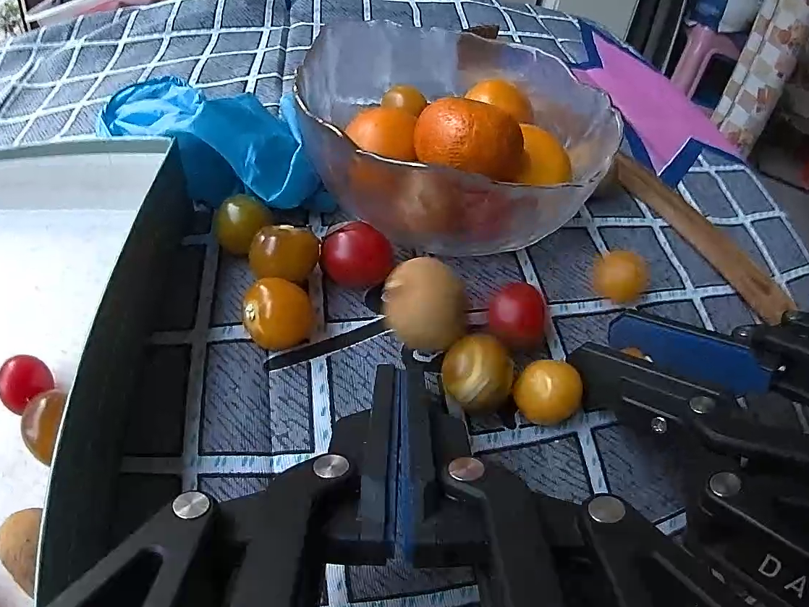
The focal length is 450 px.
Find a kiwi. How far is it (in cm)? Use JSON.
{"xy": [423, 303], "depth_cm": 10.4}
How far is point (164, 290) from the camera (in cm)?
13.9
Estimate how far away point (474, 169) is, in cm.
13.4
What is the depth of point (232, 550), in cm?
6.1
